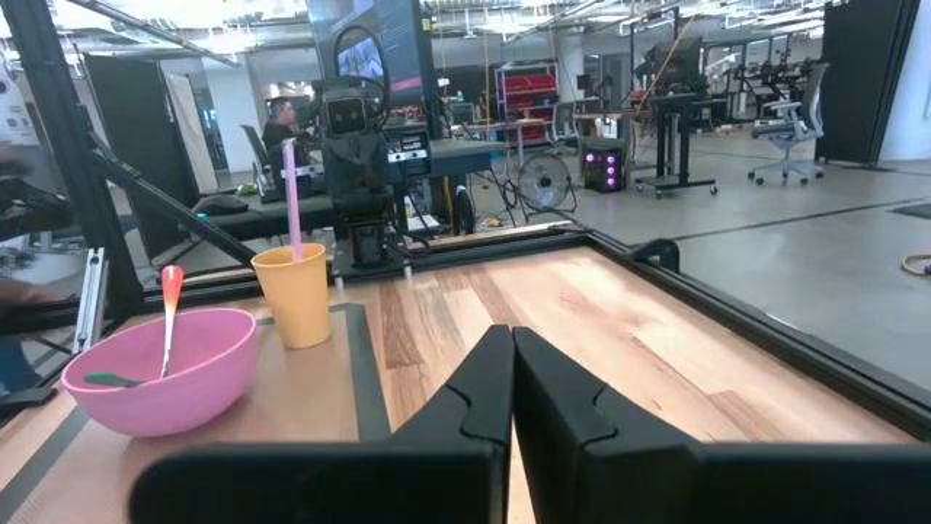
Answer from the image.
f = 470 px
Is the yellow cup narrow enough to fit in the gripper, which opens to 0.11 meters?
yes
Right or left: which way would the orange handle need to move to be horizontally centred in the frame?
right
